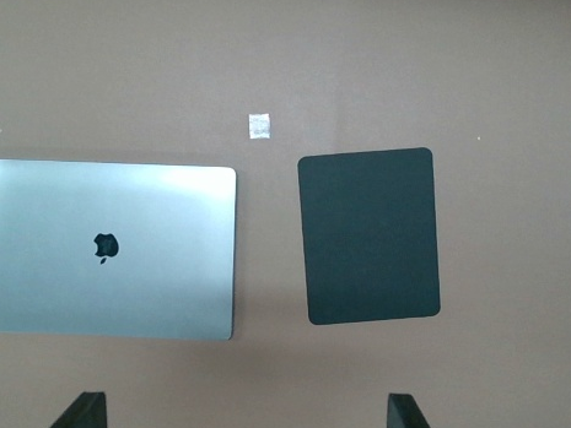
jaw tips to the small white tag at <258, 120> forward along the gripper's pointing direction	0.42 metres.
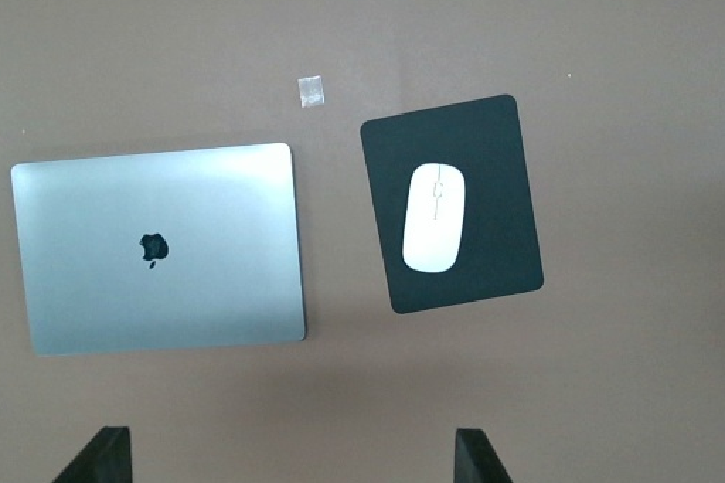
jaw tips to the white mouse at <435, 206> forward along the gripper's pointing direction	0.42 metres.
